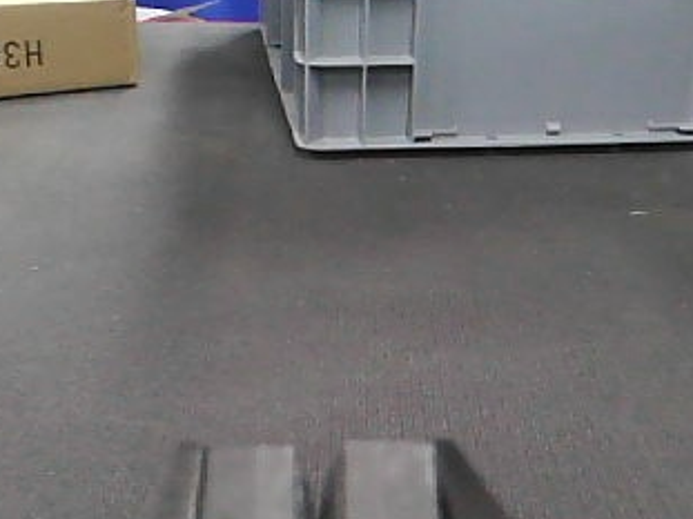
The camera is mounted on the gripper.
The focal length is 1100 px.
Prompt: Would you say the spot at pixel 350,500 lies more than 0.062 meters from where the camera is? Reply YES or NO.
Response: YES

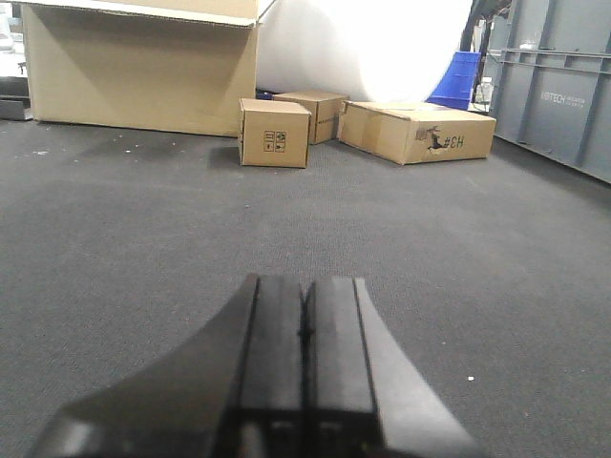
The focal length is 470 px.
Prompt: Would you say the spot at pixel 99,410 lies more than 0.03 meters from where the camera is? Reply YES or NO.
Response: YES

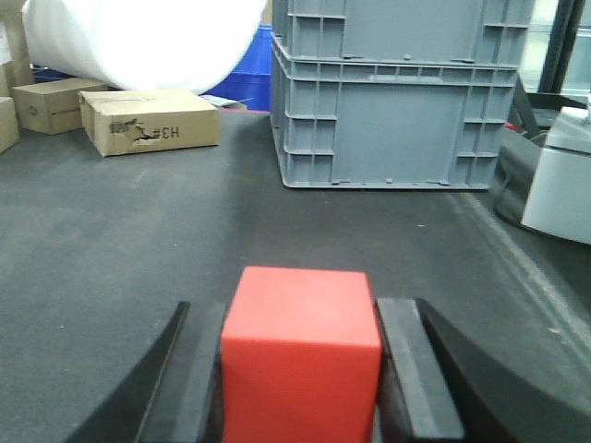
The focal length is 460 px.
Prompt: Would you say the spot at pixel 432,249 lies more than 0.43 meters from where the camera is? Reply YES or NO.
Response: YES

